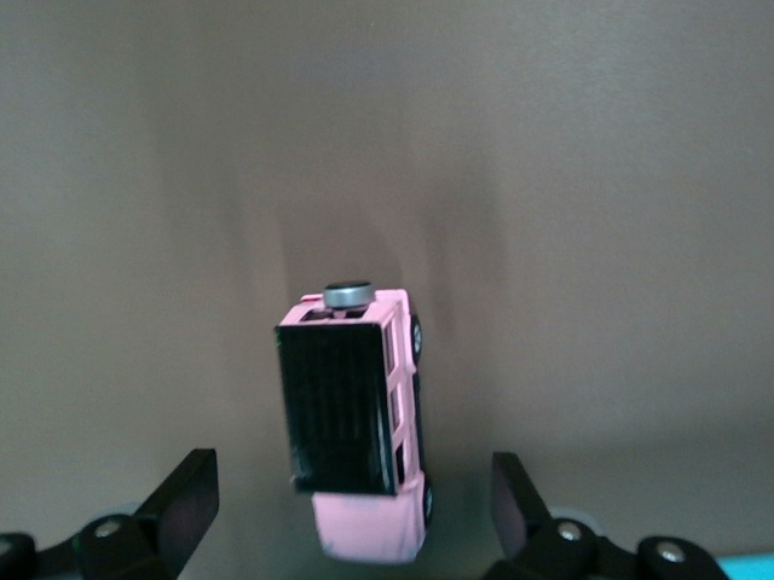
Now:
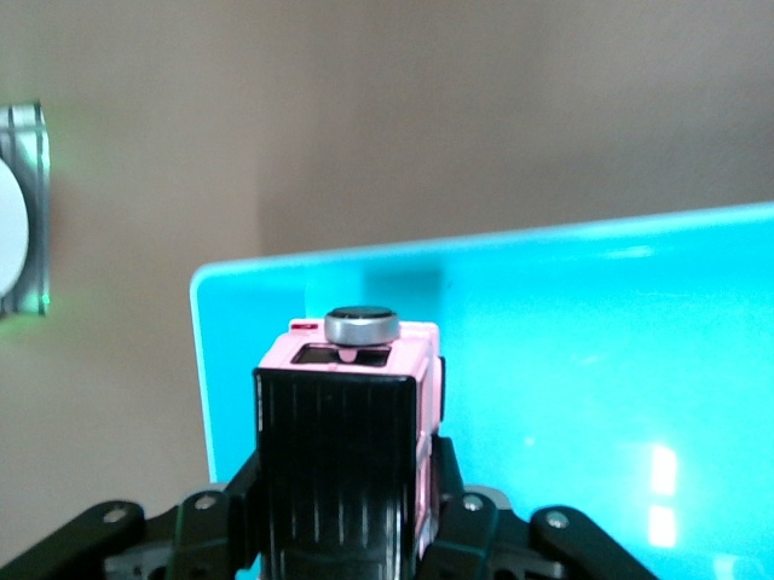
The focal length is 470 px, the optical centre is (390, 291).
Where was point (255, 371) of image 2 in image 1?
moved
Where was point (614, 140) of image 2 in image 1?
[633, 435]
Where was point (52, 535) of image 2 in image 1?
on the gripper
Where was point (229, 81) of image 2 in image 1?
[89, 360]
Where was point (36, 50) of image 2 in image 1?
out of view
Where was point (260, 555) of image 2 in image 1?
on the gripper
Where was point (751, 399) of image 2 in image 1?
out of view
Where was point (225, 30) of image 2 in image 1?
[69, 292]
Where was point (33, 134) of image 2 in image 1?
out of view
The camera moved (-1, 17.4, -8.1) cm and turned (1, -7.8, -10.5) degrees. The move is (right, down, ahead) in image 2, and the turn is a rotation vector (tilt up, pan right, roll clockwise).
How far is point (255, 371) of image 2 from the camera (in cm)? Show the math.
Same point in image 1: it moved, so can't triangulate
Depth ≈ 12.5 cm
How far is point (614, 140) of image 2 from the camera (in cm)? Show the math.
Same point in image 1: (633, 435)
Lens distortion: small
Without the rotation = (633, 435) rotated by (-1, 7.8, 10.5) degrees = (687, 508)
Disparity in y = 508 - 140 = 368 px
Pixels from centre = 508 - 291 = 217 px
Depth = (focal length · move down - pixels from centre · move ahead) / disparity = (470 · 17.4 - 217 · (-8.1)) / 368 = (8178 - (-1757.7)) / 368 = 9935.7 / 368 = 27.0 cm
